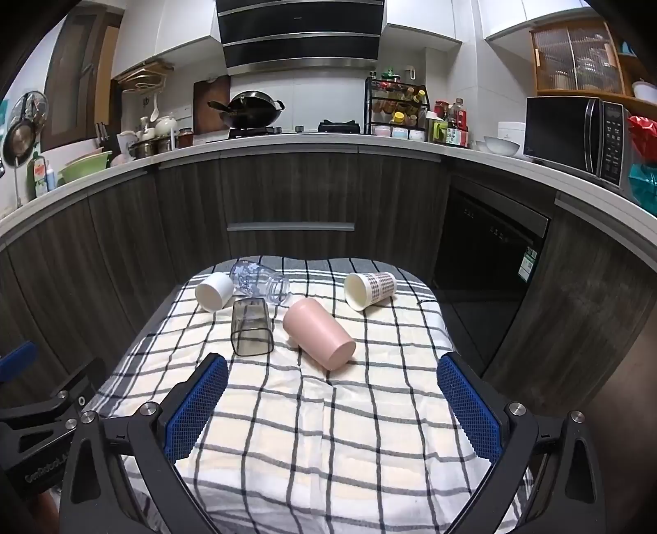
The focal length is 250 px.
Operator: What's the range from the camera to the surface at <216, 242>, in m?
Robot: 1.132m
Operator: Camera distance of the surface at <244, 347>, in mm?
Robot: 399mm
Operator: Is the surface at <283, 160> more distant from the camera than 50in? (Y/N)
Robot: N
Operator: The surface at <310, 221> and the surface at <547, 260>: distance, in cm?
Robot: 91.3cm
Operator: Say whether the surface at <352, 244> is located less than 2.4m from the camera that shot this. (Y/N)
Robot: Y
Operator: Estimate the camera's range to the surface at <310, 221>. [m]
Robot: 1.086m
